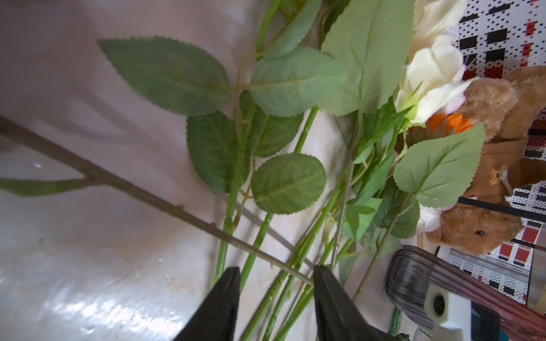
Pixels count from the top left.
Give me the range from the camera to the brown plush toy at (479, 227). Write numbers in words.
Answer: three hundred thirty-one millimetres
Point (389, 209) further away than point (400, 36)?
Answer: yes
Distance of point (220, 318) from the lens? Write numbers in words.
Answer: sixty-eight millimetres
What distance is point (266, 10) from the camera at? Write numbers in words.
Answer: one hundred twenty-two millimetres
How far into the scene is point (275, 83), counting from the camera? Write numbers in words.
Answer: one hundred five millimetres
